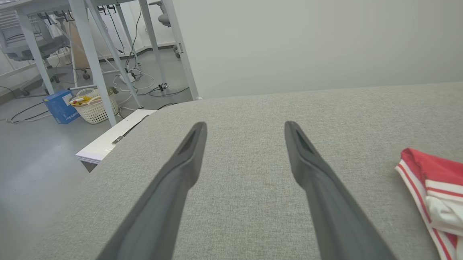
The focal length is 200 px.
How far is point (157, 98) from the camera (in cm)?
152.2
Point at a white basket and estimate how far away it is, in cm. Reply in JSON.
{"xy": [92, 112], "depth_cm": 129.4}
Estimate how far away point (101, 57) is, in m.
2.689
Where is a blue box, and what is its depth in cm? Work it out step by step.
Position in the image: (63, 112)
Endpoints: (55, 93), (69, 121)
Size in the image = √((69 − 55)² + (121 − 93)²) = 31 px
Actual size ≈ 23.0 cm
Depth = focal length × actual size ÷ size in the image = 200 × 23.0 ÷ 31 = 148.4 cm
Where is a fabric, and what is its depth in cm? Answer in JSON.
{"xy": [451, 186], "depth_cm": 18.1}
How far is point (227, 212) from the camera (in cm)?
22.4
